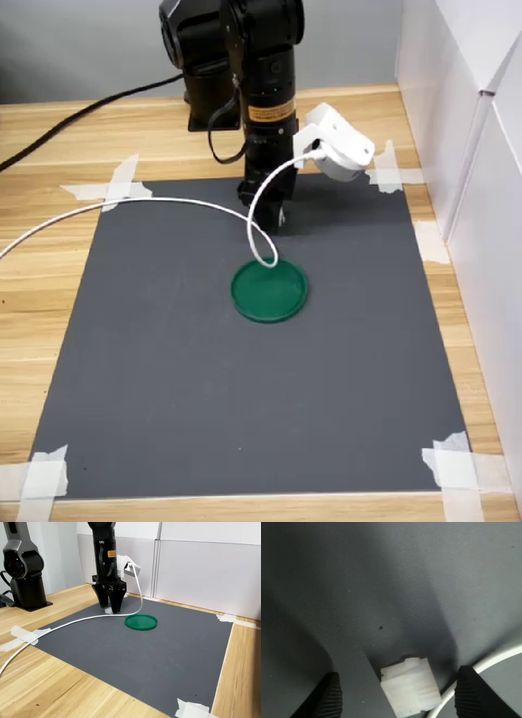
(1) Estimate how far from the lens the white terminal at (411, 692) is. Measure in m. A rough figure will do.
Solution: 0.12
(2) So how far away from us is the spot at (518, 610) in this picture? Measure in m. A rough figure will do.
Solution: 0.11
(3) How far does the spot at (490, 655) lie from the point of view of this shot? Measure in m. A rough figure will do.
Solution: 0.12
(4) How far does the spot at (354, 631) lie from the point of view of this shot? Measure in m. A rough figure will do.
Solution: 0.11
